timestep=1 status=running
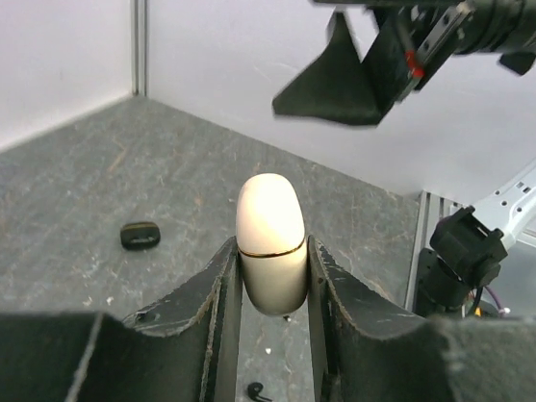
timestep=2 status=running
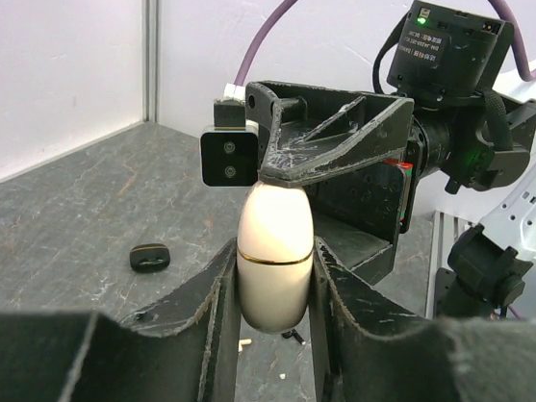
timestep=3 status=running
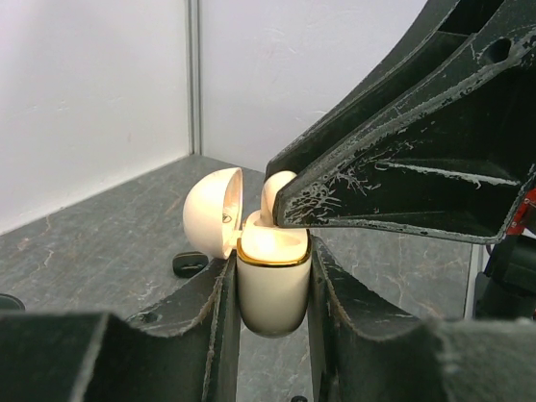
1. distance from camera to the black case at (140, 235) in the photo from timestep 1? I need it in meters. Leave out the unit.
0.530
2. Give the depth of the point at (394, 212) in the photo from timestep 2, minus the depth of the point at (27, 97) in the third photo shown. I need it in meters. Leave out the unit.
-0.464
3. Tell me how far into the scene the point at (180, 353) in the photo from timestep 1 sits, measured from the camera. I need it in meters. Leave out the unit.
0.050
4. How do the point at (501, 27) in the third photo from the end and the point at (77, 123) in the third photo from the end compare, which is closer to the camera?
point at (501, 27) in the third photo from the end
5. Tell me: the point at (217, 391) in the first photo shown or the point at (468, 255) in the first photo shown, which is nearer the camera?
point at (217, 391) in the first photo shown
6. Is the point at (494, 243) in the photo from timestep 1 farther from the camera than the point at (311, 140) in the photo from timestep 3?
Yes.
